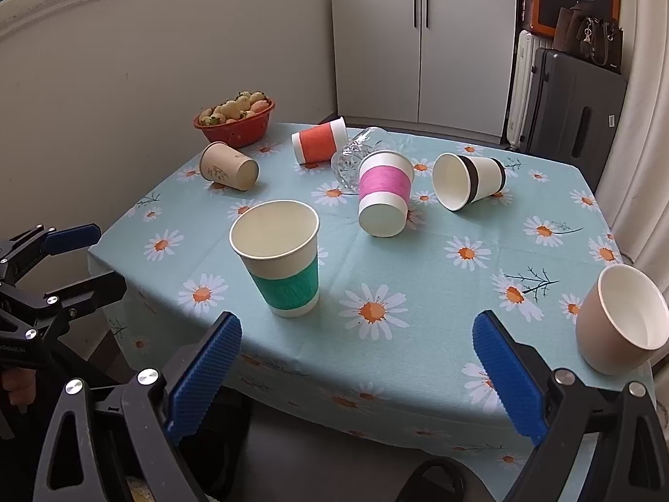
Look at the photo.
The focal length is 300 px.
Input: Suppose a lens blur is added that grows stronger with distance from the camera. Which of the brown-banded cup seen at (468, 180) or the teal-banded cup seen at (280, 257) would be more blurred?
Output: the brown-banded cup
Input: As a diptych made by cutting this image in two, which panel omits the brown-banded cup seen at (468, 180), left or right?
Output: left
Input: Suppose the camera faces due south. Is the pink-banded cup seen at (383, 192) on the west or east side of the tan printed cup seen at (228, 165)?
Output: west
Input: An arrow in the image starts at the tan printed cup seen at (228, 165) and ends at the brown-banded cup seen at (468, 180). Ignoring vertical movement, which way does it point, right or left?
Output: right
